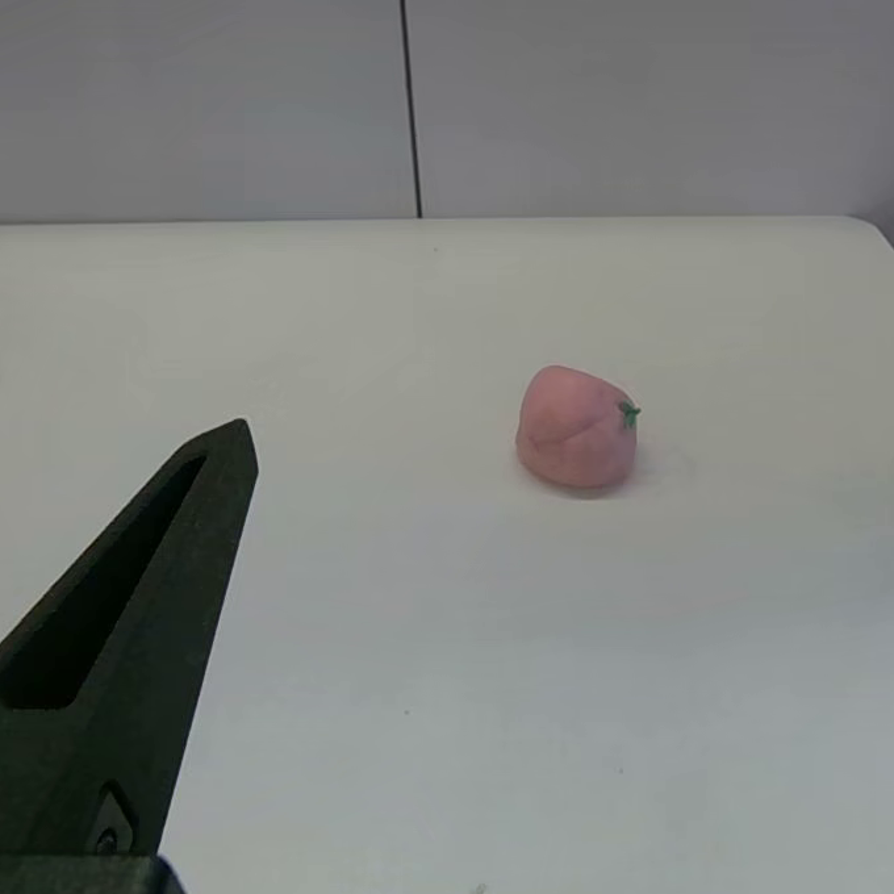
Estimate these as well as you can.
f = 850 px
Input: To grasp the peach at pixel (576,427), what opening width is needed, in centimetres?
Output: That'd be about 5.4 centimetres.
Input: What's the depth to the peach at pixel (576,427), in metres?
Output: That's 0.375 metres.
